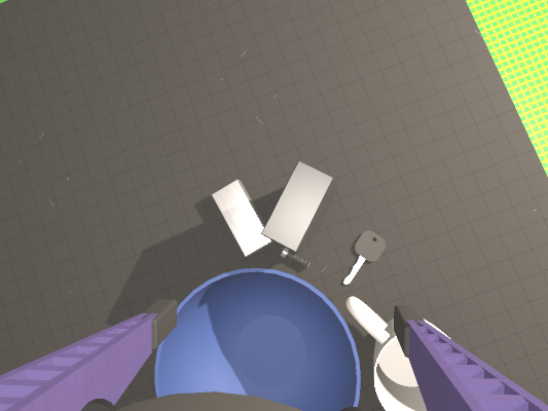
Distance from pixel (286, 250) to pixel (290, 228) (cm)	9 cm
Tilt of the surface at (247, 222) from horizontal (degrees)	0 deg
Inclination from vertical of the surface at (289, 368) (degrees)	90 deg
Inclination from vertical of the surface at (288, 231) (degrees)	90 deg
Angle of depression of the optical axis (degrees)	80 deg
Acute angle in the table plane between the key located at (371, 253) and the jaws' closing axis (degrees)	57 deg
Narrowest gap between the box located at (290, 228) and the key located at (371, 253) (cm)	4 cm
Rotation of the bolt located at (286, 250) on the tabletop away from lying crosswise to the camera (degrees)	29 deg
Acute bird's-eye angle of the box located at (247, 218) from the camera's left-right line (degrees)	60 deg
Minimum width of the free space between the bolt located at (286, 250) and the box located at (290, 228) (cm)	1 cm
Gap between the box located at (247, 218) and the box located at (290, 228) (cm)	1 cm
